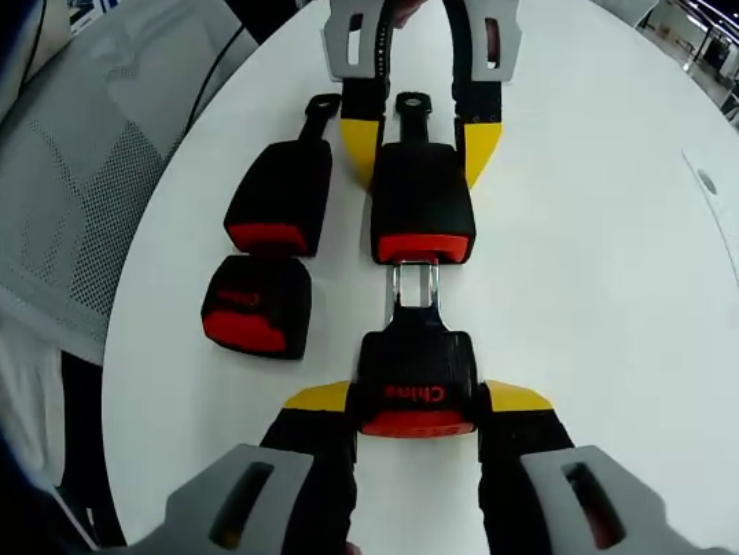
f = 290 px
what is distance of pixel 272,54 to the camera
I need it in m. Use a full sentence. Relative to the camera, pixel 272,54 sits at a depth of 0.289 meters.
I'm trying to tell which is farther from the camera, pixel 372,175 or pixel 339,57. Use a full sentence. Comparing pixel 339,57 and pixel 372,175, the more distant object is pixel 372,175.
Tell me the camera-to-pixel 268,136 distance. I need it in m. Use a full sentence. Measured from the camera, pixel 268,136 is 0.212 meters away.
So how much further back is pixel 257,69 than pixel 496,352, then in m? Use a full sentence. The difference in camera distance, pixel 257,69 minus pixel 496,352, is 0.140 meters.
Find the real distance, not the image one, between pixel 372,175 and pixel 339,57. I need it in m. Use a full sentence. distance from pixel 372,175 to pixel 339,57 is roughly 0.070 meters
